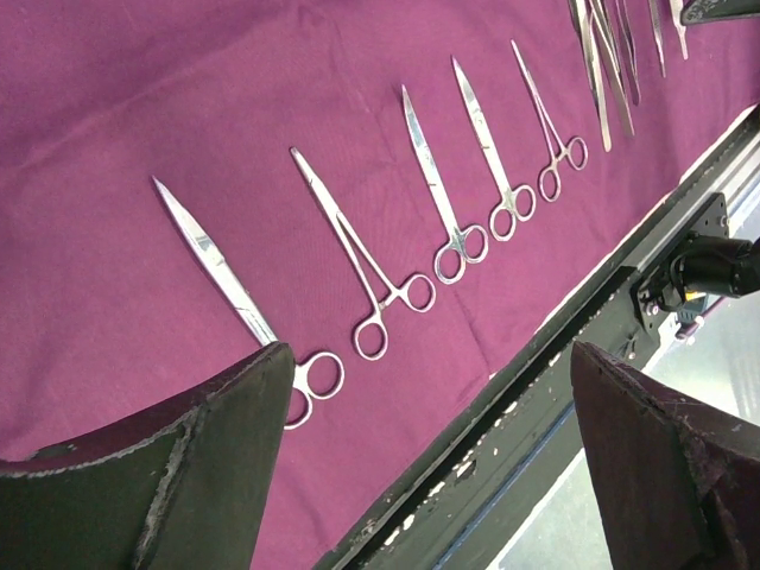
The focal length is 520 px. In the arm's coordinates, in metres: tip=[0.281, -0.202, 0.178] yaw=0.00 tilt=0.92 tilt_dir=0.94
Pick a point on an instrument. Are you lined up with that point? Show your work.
Instrument: pixel (202, 246)
Going straight down, the gripper lands at: (246, 278)
Gap right in the picture: about -0.021 m
Gap up in the picture: about 0.019 m
Picture right, in the arm's axes = (cos(yaw), sin(yaw)) = (cos(0.00), sin(0.00)) = (1.000, 0.000)
Picture up, in the arm's axes = (-sin(yaw), cos(yaw)) = (0.000, 1.000)
Move = gap right * picture right + gap up * picture up = -0.021 * (1.000, 0.000) + 0.019 * (0.000, 1.000) = (-0.021, 0.019) m
Goal = tip + move = (0.281, -0.202) + (-0.021, 0.019) = (0.260, -0.183) m
Distance to move = sqrt((-0.021)^2 + 0.019^2) = 0.028 m
Lined up (within 0.02 m)? 0.028 >= 0.02, so no
